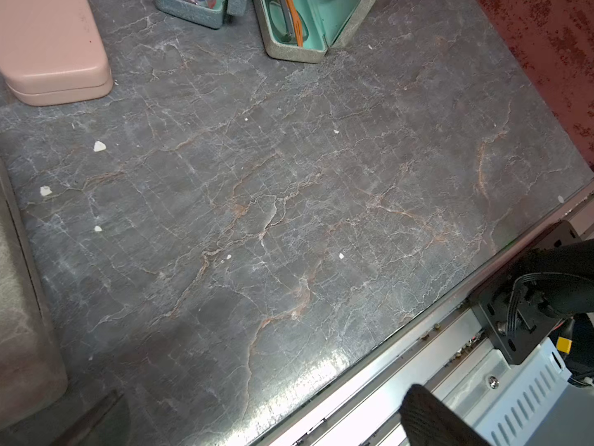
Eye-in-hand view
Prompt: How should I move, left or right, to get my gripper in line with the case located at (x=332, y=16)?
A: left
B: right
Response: B

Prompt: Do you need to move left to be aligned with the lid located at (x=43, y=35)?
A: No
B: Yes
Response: B

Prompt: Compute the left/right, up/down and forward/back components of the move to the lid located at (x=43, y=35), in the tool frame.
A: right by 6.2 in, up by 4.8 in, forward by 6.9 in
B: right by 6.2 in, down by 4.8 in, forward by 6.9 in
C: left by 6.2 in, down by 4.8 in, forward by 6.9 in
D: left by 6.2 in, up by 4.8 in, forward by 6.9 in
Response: D

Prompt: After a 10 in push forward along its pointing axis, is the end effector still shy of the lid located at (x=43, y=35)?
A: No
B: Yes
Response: A

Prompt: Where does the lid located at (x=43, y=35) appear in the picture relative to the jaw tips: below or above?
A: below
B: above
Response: B

